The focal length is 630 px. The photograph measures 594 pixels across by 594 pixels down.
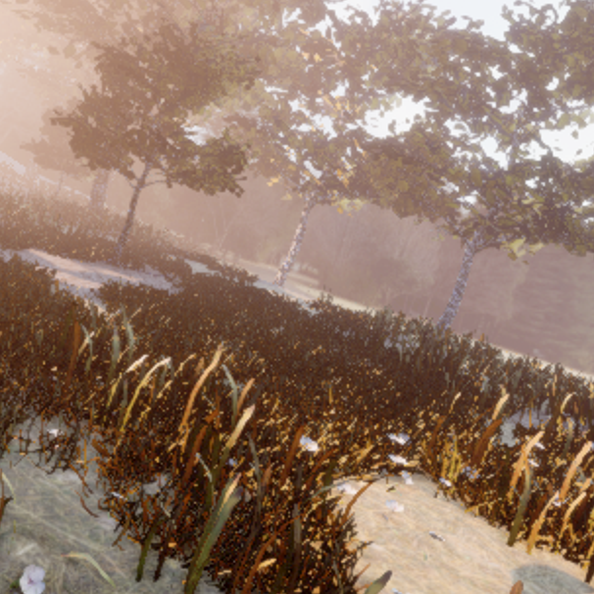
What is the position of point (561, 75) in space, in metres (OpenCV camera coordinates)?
(12.48, -10.95, 32.48)

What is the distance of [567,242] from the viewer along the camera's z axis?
31.7 meters

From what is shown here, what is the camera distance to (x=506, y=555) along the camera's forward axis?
8067 mm

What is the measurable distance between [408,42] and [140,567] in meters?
40.1

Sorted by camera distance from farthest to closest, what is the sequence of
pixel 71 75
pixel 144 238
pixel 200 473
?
1. pixel 71 75
2. pixel 144 238
3. pixel 200 473

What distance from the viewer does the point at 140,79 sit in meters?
20.0

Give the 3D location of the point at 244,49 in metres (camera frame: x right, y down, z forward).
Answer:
(-3.18, -14.39, 35.26)

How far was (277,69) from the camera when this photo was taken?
4176 cm

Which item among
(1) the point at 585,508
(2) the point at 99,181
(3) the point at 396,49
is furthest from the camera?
(3) the point at 396,49

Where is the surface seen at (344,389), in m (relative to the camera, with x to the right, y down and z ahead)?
(0.81, 1.77, 13.07)

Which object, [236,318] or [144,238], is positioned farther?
[144,238]

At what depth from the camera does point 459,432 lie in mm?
12204

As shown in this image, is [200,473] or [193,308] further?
[193,308]

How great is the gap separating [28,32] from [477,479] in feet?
190

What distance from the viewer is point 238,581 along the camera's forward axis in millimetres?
5159

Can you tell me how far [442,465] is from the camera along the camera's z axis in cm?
1056

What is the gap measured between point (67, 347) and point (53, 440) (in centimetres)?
269

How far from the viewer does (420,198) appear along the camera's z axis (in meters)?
34.0

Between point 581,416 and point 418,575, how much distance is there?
37.4 ft

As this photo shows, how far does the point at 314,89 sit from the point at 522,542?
39.0 m

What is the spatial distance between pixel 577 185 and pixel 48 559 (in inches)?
1327

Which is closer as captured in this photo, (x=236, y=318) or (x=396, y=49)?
(x=236, y=318)

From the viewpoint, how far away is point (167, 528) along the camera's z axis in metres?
5.45
